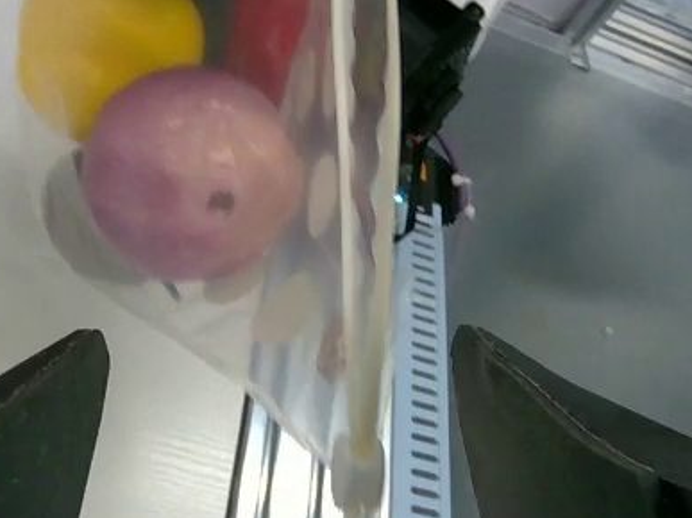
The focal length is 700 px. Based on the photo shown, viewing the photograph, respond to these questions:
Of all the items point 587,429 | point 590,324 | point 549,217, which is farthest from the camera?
point 549,217

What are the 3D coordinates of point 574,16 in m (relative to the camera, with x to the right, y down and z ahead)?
(0.247, -0.264, 0.786)

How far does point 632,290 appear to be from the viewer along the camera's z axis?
59.8 centimetres

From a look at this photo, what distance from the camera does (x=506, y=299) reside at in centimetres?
53.4

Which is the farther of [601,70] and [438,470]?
[601,70]

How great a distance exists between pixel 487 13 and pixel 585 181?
0.901 feet

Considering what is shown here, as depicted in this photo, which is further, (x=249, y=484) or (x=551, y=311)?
(x=551, y=311)

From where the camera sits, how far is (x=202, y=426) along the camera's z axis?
0.38 metres

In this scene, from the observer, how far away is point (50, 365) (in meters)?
0.11

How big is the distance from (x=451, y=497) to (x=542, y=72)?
0.48 meters

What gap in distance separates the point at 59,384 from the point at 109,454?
0.853 feet

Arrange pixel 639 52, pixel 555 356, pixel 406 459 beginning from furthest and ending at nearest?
pixel 639 52
pixel 555 356
pixel 406 459

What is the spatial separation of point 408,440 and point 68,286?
0.731 feet

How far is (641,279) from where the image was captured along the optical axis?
610 millimetres

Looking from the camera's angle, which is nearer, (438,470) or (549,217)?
(438,470)

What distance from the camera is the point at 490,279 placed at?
53.9 centimetres

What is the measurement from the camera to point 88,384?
133 mm

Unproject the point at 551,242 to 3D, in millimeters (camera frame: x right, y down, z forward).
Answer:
(166, -14, 590)

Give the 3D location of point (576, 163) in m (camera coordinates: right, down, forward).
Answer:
(0.211, -0.088, 0.668)

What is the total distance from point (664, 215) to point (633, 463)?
65.5cm

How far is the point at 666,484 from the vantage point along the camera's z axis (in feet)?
0.24

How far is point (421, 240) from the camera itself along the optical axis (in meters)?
0.53

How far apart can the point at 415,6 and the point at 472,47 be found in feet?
0.15
